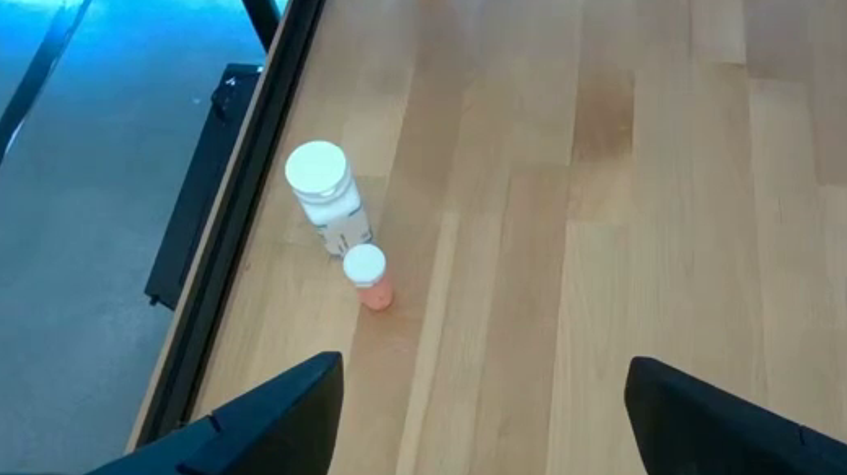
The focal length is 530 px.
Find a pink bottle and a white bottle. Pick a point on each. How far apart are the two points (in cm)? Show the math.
Pink bottle: pixel (364, 259), depth ≈ 32.9 cm
White bottle: pixel (321, 178), depth ≈ 32.8 cm
Gap in the image plane ≈ 5.7 cm
Depth gap = 32.9 − 32.8 = 0.1 cm
Distance = √(gap in the image plane² + depth gap²) = √(5.7² + 0.1²) = 5.7 cm
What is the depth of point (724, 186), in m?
0.41
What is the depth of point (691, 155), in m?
0.42
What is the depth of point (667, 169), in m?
0.41
